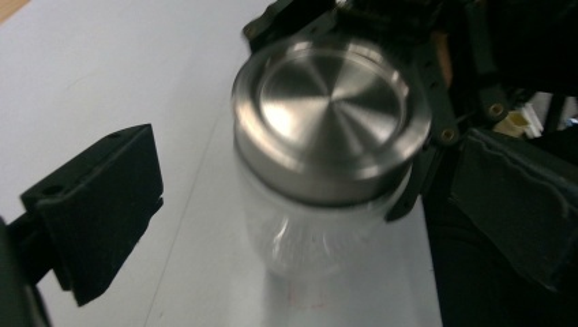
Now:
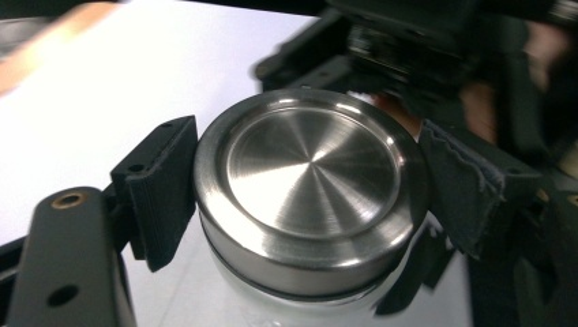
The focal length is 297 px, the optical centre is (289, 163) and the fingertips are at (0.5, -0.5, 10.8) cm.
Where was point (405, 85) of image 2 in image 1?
[386, 32]
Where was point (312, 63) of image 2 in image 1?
[298, 22]
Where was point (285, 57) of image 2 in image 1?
[272, 17]
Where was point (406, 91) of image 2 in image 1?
[387, 38]
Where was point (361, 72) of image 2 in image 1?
[346, 25]
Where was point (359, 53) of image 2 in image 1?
[346, 6]
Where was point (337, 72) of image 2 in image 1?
[325, 26]
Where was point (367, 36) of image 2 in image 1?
out of view
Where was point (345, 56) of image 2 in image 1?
[330, 12]
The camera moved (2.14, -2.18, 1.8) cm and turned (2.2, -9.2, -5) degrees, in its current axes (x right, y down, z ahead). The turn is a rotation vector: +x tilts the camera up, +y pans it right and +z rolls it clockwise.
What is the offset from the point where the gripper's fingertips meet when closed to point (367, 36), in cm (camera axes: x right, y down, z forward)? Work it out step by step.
Match in image 1: out of view, so can't triangulate
Estimated depth ≈ 11.7 cm
Right of the camera = (x − centre x) × depth ÷ focal length = (367 − 289) × 11.7 ÷ 297 = 3.1 cm
Down from the camera = (y − centre y) × depth ÷ focal length = (36 − 163) × 11.7 ÷ 297 = -5.0 cm
Offset = (right, down, depth) − fingertips = (3.1, -5.0, 11.7) − (0.5, -0.5, 10.8) = (2.6, -4.5, 0.9) cm
Would the fingertips close on that exact spot? no
